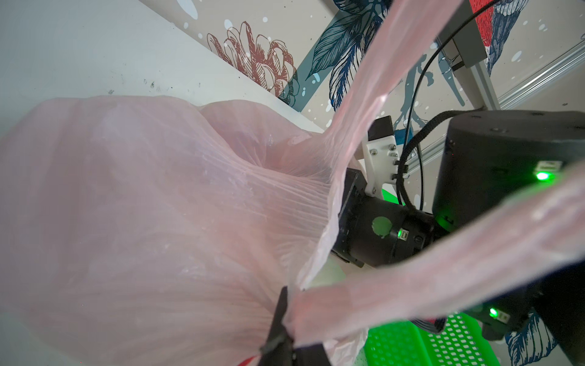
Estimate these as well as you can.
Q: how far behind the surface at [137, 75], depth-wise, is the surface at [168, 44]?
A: 8.8 centimeters
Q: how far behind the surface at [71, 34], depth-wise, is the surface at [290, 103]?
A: 36.3 centimeters
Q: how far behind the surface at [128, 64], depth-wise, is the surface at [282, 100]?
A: 31.5 centimeters
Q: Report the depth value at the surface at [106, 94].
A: 25.7 centimeters
